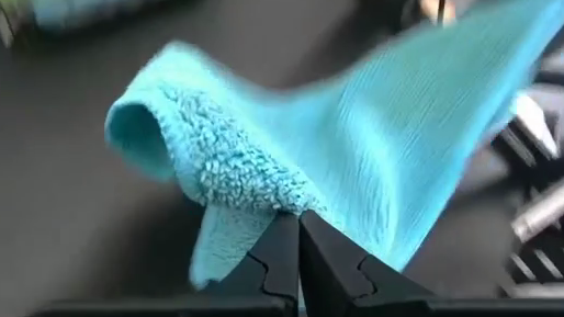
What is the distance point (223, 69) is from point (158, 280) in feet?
0.725

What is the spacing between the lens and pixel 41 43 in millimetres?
297

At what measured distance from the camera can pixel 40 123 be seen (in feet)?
0.897

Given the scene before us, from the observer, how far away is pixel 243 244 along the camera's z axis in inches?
4.46

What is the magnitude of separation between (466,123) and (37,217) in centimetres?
28.5

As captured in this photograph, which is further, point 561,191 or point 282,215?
point 561,191

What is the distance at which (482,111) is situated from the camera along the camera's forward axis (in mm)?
175

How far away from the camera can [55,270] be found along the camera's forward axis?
24.3 centimetres

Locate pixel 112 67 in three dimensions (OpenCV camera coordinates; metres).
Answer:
(-0.156, -0.084, 0.320)

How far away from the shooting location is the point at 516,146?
566mm

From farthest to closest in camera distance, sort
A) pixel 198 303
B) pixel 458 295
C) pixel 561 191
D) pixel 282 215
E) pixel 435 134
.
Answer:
1. pixel 561 191
2. pixel 458 295
3. pixel 435 134
4. pixel 282 215
5. pixel 198 303

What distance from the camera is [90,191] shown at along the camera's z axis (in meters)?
0.274

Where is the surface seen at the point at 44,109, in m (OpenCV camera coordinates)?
(-0.194, -0.040, 0.280)

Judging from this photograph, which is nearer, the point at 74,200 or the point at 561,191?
the point at 74,200

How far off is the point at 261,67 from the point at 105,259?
0.838ft

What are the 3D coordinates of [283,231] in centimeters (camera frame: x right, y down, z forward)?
(0.0, 1.8, 8.7)

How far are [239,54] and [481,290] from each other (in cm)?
40.4

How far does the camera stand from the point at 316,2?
1.617ft

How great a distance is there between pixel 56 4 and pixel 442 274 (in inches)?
18.60

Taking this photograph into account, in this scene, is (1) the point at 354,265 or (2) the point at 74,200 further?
(2) the point at 74,200

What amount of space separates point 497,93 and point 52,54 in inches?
13.10

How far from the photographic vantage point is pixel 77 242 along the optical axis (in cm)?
25.6

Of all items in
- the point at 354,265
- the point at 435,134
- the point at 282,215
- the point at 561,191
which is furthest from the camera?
the point at 561,191
